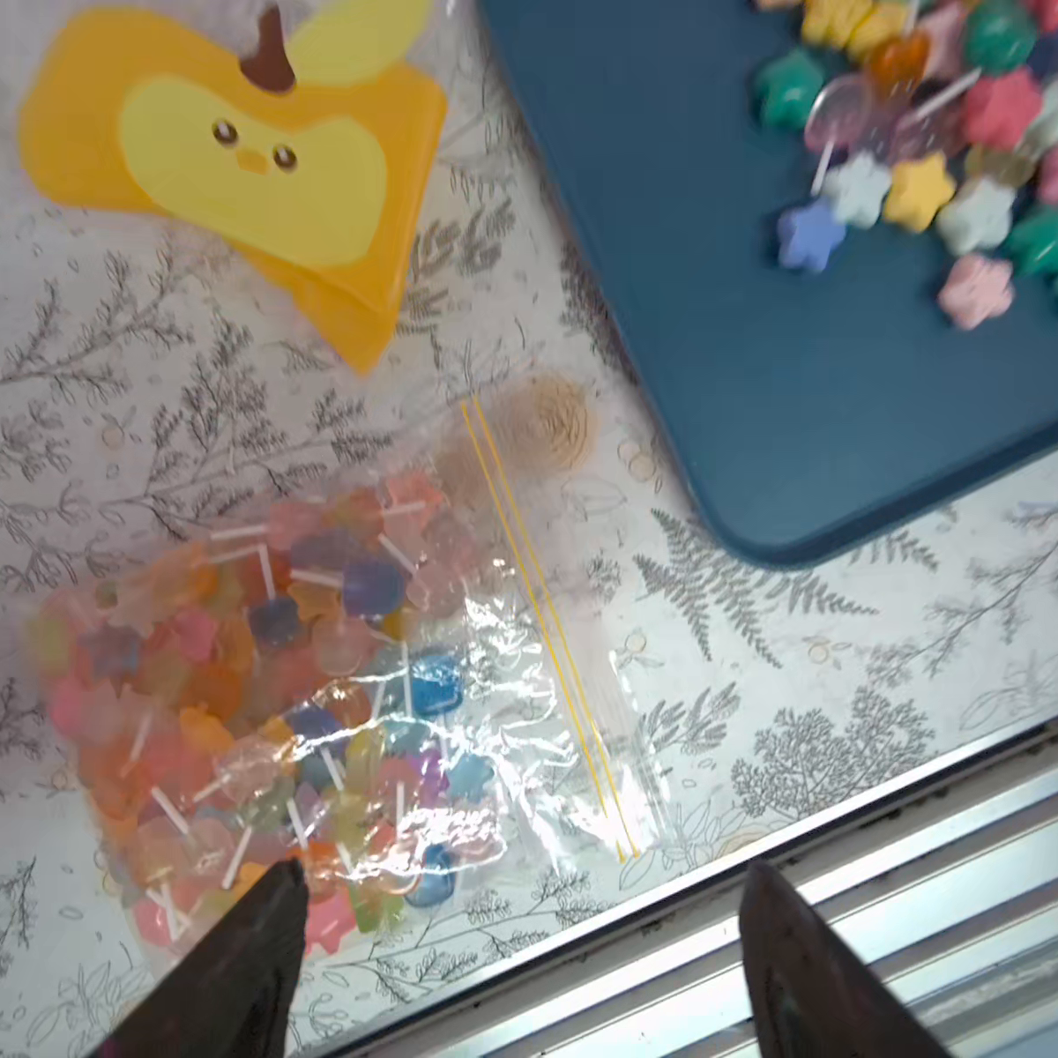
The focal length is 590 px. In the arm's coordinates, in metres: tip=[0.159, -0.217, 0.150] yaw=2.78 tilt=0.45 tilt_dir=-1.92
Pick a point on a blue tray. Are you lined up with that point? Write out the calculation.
Blue tray: pixel (838, 413)
Going straight down, the gripper lands at: (530, 676)
Gap right in the picture ≈ 0.120 m
Gap up in the picture ≈ 0.097 m
Picture right, in the arm's axes = (cos(yaw), sin(yaw)) = (cos(2.78), sin(2.78)) = (-0.935, 0.354)
Picture up, in the arm's axes = (-sin(yaw), cos(yaw)) = (-0.354, -0.935)
Move = gap right × picture right + gap up × picture up = 0.120 × (-0.935, 0.354) + 0.097 × (-0.354, -0.935) = (-0.147, -0.048) m
New position = tip + move = (0.159, -0.217) + (-0.147, -0.048) = (0.012, -0.265) m
Distance to move = √((-0.147)² + (-0.048)²) = 0.155 m
Lined up (within 0.02 m)? 0.155 ≥ 0.02, so no
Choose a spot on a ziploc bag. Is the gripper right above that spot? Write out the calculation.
Ziploc bag: pixel (331, 692)
Going straight down, the gripper lands at: (530, 676)
Gap right in the picture ≈ -0.075 m
Gap up in the picture ≈ -0.002 m
Picture right, in the arm's axes = (cos(yaw), sin(yaw)) = (cos(2.78), sin(2.78)) = (-0.935, 0.354)
Picture up, in the arm's axes = (-sin(yaw), cos(yaw)) = (-0.354, -0.935)
Move = gap right × picture right + gap up × picture up = -0.075 × (-0.935, 0.354) + (-0.002) × (-0.354, -0.935) = (0.071, -0.025) m
New position = tip + move = (0.159, -0.217) + (0.071, -0.025) = (0.230, -0.242) m
Distance to move = √(0.071² + (-0.025)²) = 0.075 m
Lined up (within 0.02 m)? 0.075 ≥ 0.02, so no
